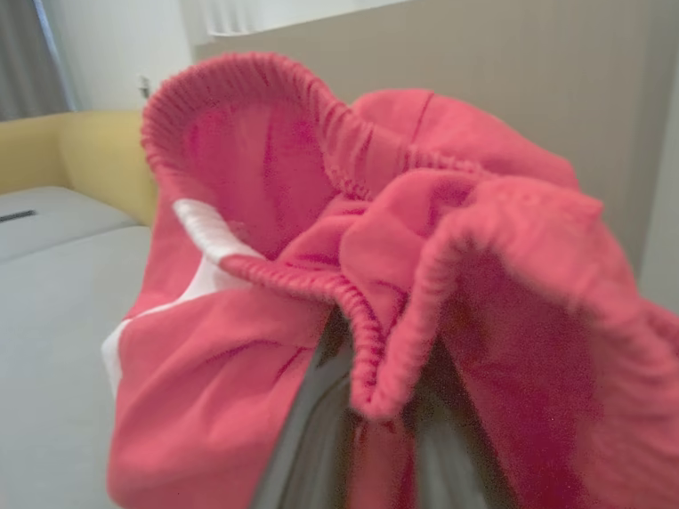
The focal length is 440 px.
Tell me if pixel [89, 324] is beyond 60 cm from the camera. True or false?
true
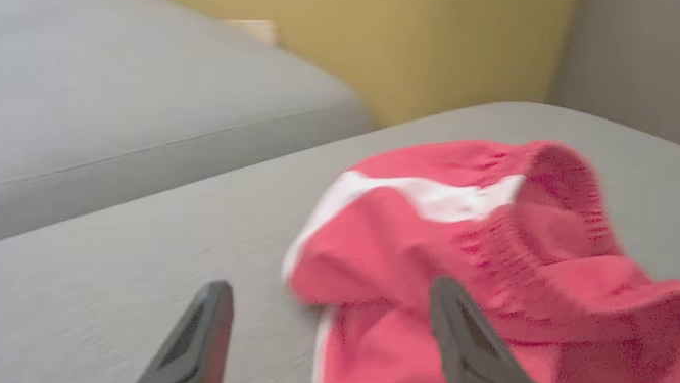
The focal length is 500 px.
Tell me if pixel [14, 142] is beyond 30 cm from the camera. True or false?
true
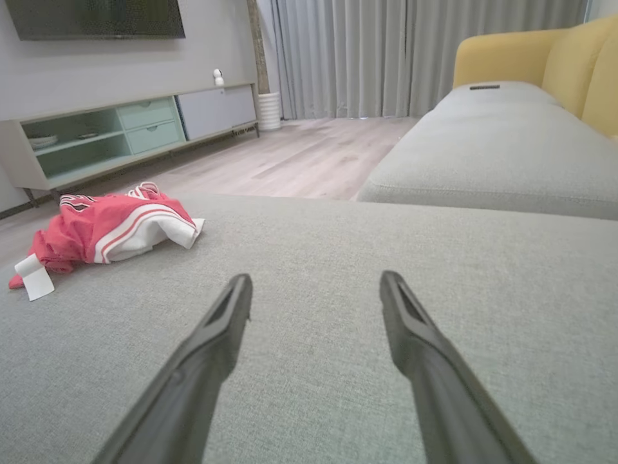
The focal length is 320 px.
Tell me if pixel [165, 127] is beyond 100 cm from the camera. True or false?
true
